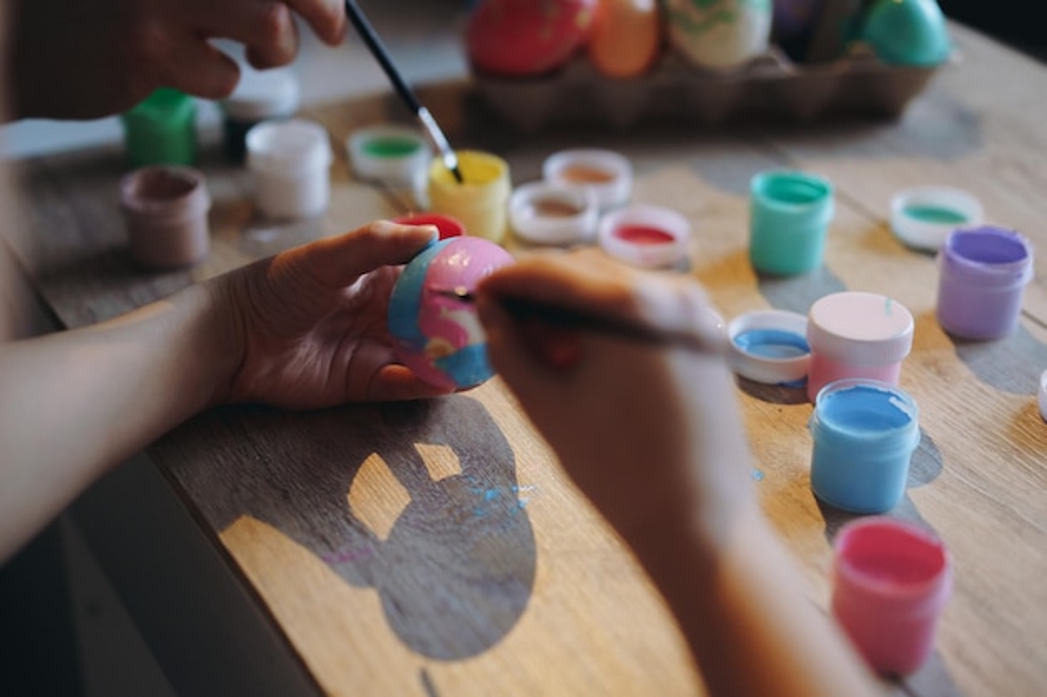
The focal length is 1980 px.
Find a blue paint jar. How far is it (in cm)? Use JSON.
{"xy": [862, 445], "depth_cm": 69.2}
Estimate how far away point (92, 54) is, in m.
0.81
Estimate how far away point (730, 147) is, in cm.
96.2
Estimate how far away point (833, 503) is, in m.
0.71
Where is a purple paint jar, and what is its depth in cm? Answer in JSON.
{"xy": [982, 281], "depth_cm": 78.9}
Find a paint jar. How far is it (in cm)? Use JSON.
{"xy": [890, 590], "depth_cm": 63.2}
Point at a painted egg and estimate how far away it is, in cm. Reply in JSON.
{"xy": [442, 313], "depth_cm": 70.4}
